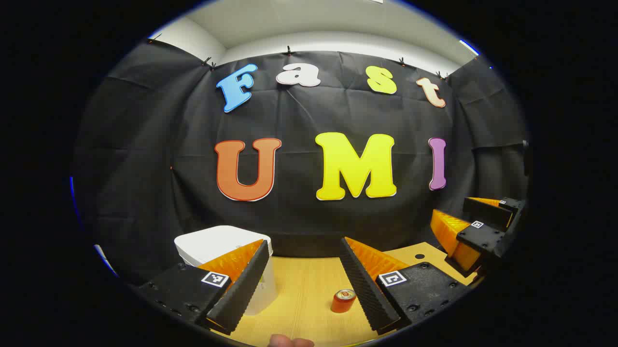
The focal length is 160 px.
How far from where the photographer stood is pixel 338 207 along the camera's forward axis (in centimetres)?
59.6

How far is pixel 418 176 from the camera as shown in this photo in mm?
593

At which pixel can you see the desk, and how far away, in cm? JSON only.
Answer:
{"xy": [304, 288], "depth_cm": 42.9}

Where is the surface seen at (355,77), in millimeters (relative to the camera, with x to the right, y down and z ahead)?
(251, -618, 632)

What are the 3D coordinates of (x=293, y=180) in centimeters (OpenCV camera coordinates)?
(-5.8, 1.0, 60.3)

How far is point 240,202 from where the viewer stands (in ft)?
1.955

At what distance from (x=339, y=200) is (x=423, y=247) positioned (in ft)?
2.010

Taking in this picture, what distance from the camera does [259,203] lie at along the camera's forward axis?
23.50 inches

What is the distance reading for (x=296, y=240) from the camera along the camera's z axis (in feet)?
1.977

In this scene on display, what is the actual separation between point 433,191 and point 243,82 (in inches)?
47.76

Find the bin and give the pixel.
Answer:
(219, 245)

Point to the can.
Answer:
(343, 300)

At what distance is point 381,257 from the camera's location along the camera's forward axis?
3.70 inches

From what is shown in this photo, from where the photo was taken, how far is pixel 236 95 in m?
0.644

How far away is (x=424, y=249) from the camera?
0.569 m

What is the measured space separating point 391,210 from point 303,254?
1.489 feet

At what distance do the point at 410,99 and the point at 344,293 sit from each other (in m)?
1.043
